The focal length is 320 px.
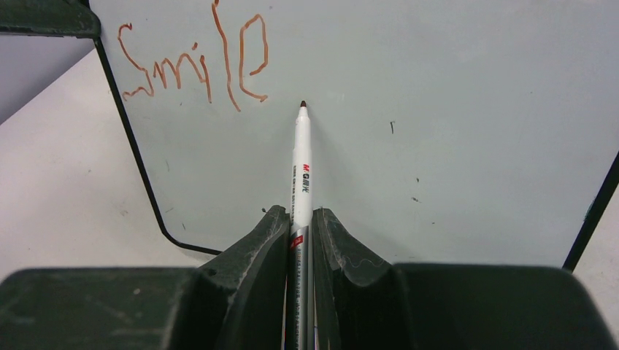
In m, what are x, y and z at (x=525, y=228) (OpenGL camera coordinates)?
(0.127, -0.032, -0.183)

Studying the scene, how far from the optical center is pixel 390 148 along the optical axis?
18.2 centimetres

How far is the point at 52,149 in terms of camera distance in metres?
0.401

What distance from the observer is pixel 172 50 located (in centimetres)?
19.3

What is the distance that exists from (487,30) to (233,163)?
164mm

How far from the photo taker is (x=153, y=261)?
11.88 inches

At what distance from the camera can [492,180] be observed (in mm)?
175

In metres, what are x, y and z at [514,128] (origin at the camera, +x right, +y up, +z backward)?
(0.104, 0.023, -0.158)

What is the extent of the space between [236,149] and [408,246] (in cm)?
13.3

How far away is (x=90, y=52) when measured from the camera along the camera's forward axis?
18.95 inches

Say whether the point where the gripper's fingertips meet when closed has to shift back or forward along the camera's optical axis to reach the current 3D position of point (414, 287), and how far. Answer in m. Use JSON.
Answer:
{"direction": "back", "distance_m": 0.118}

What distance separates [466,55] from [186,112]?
0.169 meters

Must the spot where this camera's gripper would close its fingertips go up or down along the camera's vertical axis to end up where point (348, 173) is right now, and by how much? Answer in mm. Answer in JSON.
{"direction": "up", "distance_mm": 19}

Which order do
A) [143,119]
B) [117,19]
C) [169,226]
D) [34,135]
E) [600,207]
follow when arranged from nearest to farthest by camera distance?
[600,207]
[117,19]
[143,119]
[169,226]
[34,135]

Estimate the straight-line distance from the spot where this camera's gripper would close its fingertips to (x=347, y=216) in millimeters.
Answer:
72

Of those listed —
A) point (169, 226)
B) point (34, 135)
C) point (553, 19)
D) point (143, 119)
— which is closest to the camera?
point (553, 19)

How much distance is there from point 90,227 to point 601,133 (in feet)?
1.381

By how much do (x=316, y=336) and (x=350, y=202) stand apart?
0.109m

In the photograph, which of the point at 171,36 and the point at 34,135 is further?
the point at 34,135

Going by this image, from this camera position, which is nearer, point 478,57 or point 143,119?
point 478,57

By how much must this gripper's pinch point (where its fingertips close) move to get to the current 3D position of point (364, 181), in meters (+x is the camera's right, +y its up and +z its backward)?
(0.039, 0.014, -0.048)

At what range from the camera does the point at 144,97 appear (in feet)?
0.709

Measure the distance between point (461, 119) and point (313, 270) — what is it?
110 millimetres

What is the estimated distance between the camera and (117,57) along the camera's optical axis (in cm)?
20.7

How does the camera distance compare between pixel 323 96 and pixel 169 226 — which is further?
pixel 169 226

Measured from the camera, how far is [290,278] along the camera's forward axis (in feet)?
0.390

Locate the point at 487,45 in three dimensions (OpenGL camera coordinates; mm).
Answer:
(83, 59, -144)
